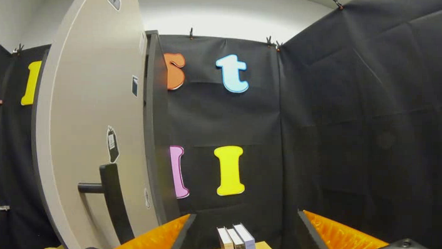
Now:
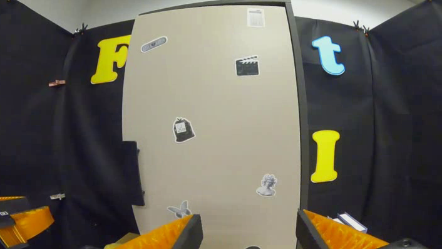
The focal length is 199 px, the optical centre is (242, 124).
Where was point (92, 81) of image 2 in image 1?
[22, 102]
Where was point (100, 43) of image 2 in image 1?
[30, 65]
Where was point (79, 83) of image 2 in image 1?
[13, 103]
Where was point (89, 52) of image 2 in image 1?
[22, 74]
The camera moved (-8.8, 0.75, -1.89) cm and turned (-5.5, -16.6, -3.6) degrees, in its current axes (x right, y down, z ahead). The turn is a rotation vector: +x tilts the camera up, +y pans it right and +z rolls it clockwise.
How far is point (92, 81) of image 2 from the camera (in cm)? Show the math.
Same point in image 1: (22, 102)
Lens distortion: too large to triangulate
Estimated depth ≈ 83.3 cm
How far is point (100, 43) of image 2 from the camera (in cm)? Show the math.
Same point in image 1: (30, 65)
Lens distortion: too large to triangulate
Estimated depth ≈ 84.0 cm
